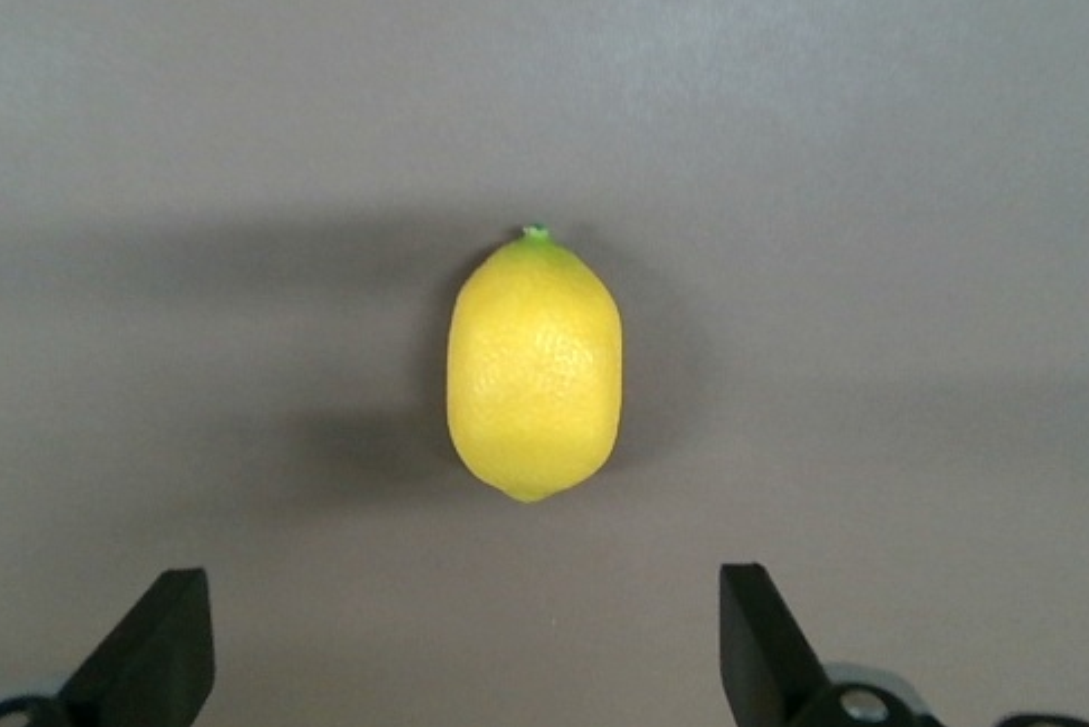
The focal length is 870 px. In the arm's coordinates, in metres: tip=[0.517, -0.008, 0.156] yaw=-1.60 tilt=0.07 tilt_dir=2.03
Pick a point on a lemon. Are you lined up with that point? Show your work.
Lemon: pixel (535, 332)
Spot straight below the gripper: (505, 406)
Gap right in the image ≈ 0.010 m
Gap up in the image ≈ 0.022 m
Image right, in the arm's axes = (cos(yaw), sin(yaw)) = (cos(-1.60), sin(-1.60)) = (-0.029, -1.000)
Image up, in the arm's axes = (-sin(yaw), cos(yaw)) = (1.000, -0.029)
Move = gap right * image right + gap up * image up = 0.010 * (-0.029, -1.000) + 0.022 * (1.000, -0.029) = (0.022, -0.011) m
New position = tip + move = (0.517, -0.008) + (0.022, -0.011) = (0.539, -0.019) m
Length of the move = sqrt(0.022^2 + (-0.011)^2) = 0.025 m
Lined up (within 0.02 m)? 0.025 >= 0.02, so no
